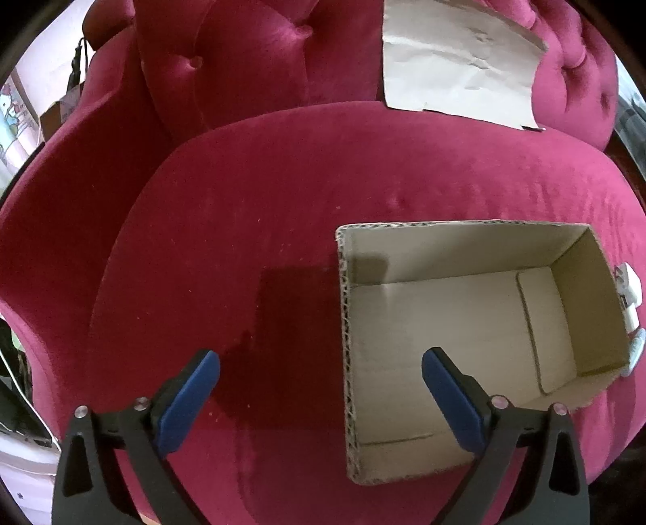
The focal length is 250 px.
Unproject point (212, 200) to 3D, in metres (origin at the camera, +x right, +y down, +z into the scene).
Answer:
(-0.120, -0.088, 0.255)

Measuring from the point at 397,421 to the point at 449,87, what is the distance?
442 mm

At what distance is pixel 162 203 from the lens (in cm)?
27.4

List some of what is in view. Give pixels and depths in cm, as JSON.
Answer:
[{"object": "cardboard box", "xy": [464, 242], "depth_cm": 13.9}]

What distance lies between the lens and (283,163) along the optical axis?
0.264 m

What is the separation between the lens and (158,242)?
0.241m

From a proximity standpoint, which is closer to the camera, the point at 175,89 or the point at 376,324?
the point at 376,324

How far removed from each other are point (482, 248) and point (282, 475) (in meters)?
0.209

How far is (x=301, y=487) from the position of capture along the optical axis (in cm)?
12.6

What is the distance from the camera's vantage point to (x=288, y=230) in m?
0.218

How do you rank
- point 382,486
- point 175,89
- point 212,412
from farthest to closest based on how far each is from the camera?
point 175,89 → point 212,412 → point 382,486

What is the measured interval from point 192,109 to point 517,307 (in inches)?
21.08

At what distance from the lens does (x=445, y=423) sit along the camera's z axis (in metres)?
0.131

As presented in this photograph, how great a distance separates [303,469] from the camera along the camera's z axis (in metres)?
0.133

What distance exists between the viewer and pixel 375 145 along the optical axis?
25.8 centimetres

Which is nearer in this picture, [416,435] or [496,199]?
[416,435]

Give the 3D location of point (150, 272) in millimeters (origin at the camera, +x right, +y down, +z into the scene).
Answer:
(-180, -5, 223)

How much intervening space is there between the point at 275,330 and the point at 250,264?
0.208ft
